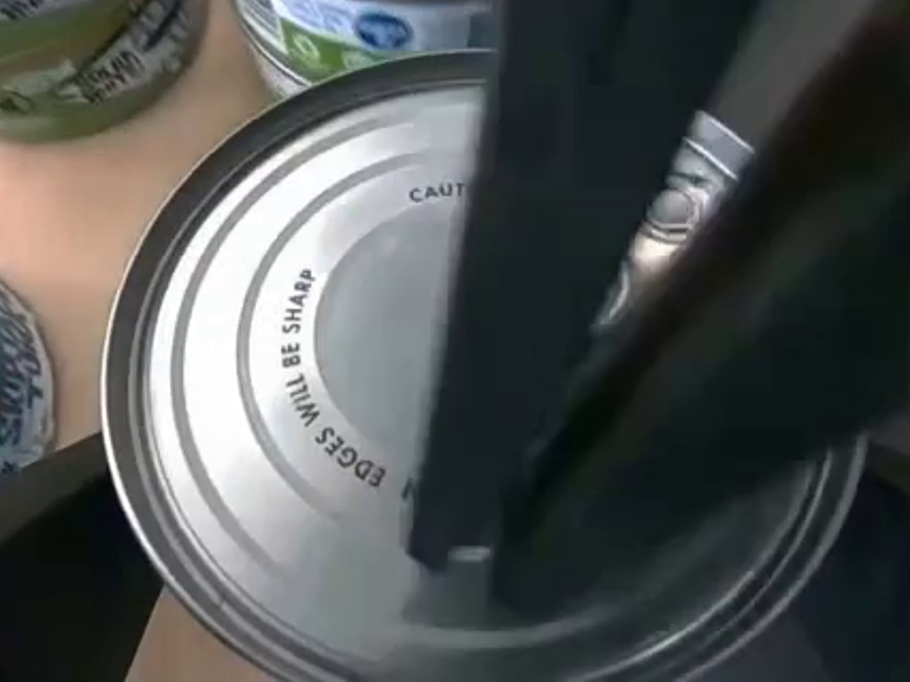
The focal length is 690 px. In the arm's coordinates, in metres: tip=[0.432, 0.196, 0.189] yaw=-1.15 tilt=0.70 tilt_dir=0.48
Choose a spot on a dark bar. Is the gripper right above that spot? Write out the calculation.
Dark bar: at (567, 235)
Spot straight below the gripper: (466, 425)
Offset right in the image: about 0.004 m
Offset up in the image: about 0.000 m
Image right, in the arm's axes = (cos(yaw), sin(yaw)) = (cos(-1.15), sin(-1.15)) = (0.408, -0.913)
Image up, in the arm's axes = (-sin(yaw), cos(yaw)) = (0.913, 0.408)
Move = offset right * image right + offset up * image up = 0.004 * (0.408, -0.913) + 0.000 * (0.913, 0.408) = (0.002, -0.004) m
New position = tip + move = (0.432, 0.196) + (0.002, -0.004) = (0.434, 0.192) m
Length of the move = sqrt(0.002^2 + (-0.004)^2) = 0.004 m
Lined up (within 0.02 m)? 0.004 < 0.02, so yes
